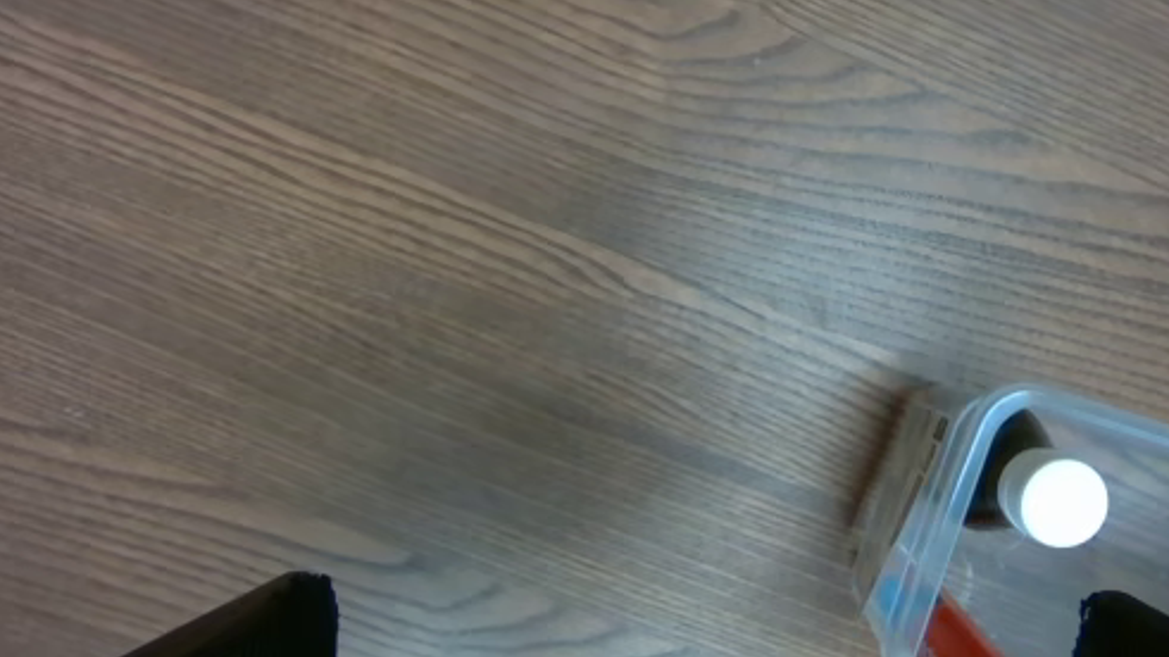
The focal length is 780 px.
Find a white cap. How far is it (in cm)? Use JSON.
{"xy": [1051, 489], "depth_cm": 25.0}
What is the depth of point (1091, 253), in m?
0.365
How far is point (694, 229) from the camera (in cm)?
35.1
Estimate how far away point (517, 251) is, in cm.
34.6
